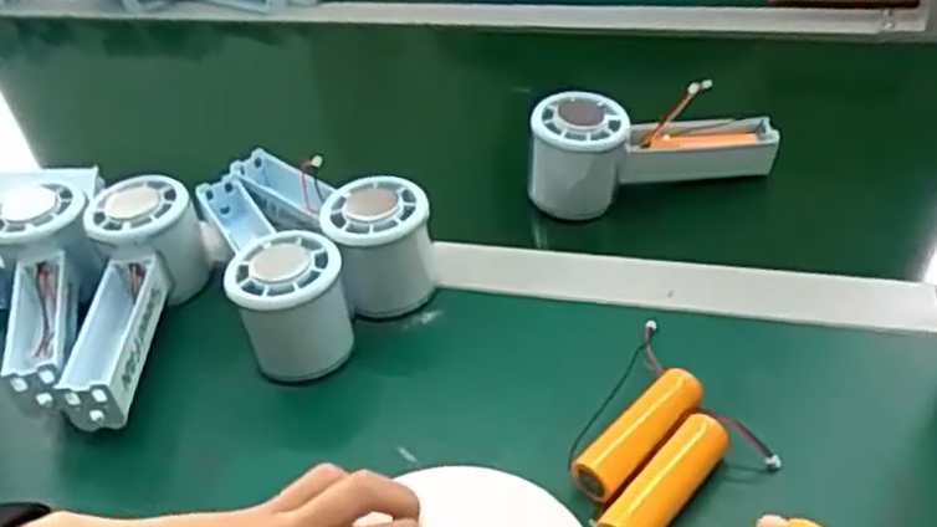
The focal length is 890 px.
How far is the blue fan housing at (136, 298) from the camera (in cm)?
47.9
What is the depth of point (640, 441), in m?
0.38
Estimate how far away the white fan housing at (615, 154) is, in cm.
55.7
